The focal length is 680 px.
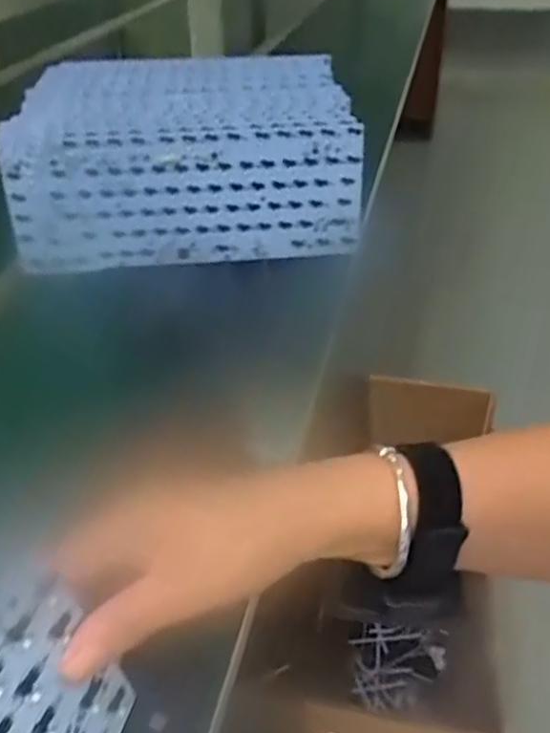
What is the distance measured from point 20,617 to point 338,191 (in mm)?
466

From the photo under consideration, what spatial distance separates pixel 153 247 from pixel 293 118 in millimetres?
175

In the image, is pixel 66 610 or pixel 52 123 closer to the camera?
pixel 66 610

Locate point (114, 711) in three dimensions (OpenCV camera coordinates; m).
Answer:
(-0.072, 0.153, 0.307)

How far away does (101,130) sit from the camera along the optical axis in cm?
59.7

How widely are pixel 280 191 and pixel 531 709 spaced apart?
1.520 feet

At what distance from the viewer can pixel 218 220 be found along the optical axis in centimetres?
62.0

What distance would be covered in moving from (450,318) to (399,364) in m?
0.105

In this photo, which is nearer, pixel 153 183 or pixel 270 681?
pixel 270 681

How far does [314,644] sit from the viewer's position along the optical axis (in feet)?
1.738

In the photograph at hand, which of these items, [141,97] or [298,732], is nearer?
[298,732]

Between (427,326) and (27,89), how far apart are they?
0.603 meters

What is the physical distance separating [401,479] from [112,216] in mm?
402

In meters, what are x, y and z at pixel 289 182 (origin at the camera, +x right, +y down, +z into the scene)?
(0.013, -0.166, 0.610)

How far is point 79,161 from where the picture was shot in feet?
1.914

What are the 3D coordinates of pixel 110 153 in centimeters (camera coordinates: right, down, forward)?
(-14.1, -18.2, 58.1)

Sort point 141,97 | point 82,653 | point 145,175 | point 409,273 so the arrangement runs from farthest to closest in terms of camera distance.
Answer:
point 409,273, point 141,97, point 145,175, point 82,653

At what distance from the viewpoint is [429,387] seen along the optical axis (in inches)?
31.69

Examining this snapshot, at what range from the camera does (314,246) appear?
2.100ft

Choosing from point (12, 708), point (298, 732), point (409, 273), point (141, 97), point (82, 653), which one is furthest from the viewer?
point (409, 273)

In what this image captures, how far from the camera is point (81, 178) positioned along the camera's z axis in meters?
0.591

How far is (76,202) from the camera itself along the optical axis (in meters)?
0.601

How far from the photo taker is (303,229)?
2.069 feet
